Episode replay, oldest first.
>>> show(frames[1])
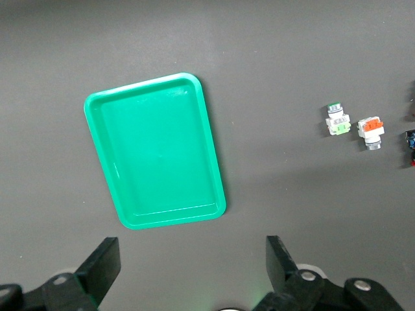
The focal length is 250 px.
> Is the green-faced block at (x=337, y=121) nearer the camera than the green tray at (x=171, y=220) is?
Yes.
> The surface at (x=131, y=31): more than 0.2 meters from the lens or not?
Yes.
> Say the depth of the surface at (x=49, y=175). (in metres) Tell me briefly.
Roughly 0.625 meters.
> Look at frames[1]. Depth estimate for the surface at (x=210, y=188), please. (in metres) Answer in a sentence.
I'd say 0.592 meters.
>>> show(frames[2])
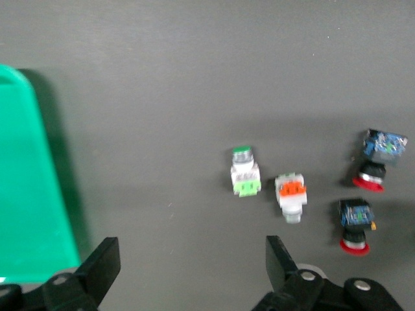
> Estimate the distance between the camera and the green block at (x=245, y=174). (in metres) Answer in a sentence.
The depth is 0.329 meters.
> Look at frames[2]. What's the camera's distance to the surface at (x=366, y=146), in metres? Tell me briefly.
Close to 0.325 meters.
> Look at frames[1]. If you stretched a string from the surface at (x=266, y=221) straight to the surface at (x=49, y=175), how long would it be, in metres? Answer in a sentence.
I get 0.551 meters.
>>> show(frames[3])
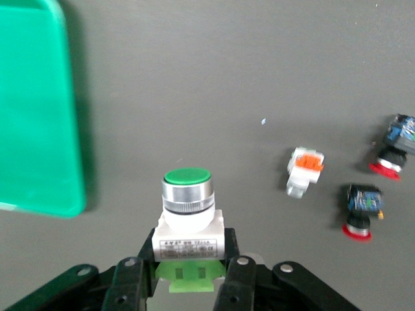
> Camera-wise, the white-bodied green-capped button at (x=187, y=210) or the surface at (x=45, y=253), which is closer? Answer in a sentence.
The white-bodied green-capped button at (x=187, y=210) is closer to the camera.
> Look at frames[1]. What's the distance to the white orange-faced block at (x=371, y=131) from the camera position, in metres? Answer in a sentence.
Its depth is about 0.497 meters.
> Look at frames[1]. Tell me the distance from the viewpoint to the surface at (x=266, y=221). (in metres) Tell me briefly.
Estimated at 0.604 meters.
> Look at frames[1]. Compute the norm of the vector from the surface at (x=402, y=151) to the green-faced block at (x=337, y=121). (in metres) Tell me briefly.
About 0.170 meters, straight-line.
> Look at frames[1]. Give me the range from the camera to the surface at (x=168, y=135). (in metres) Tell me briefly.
Roughly 0.568 meters.
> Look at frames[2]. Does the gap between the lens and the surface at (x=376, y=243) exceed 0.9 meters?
No.
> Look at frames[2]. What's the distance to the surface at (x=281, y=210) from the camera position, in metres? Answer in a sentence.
It's roughly 0.376 meters from the lens.
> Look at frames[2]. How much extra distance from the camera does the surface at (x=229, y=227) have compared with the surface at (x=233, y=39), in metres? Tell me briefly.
Something like 0.085 meters.
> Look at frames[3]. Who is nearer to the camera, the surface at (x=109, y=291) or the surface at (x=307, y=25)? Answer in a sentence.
The nearer one is the surface at (x=109, y=291).
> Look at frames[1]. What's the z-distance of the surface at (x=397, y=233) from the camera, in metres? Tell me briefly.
Roughly 0.581 meters from the viewpoint.
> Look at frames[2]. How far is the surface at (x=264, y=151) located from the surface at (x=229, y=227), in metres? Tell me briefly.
0.133 meters or so.
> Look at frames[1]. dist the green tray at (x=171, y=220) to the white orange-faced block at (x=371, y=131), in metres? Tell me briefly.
~0.469 meters
